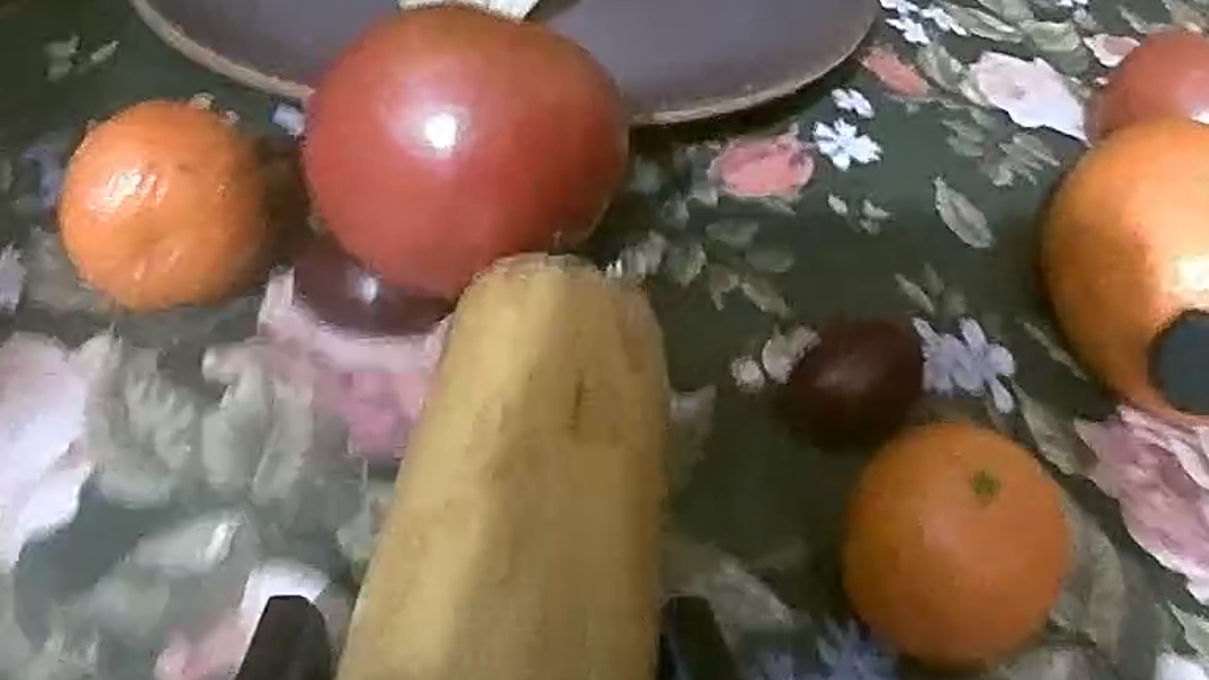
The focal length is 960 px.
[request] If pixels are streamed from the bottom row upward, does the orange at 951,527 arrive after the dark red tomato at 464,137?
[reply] no
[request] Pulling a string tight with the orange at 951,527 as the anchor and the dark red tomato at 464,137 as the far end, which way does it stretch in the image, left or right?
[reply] left
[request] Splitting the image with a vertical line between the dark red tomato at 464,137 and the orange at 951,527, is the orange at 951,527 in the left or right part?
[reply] right
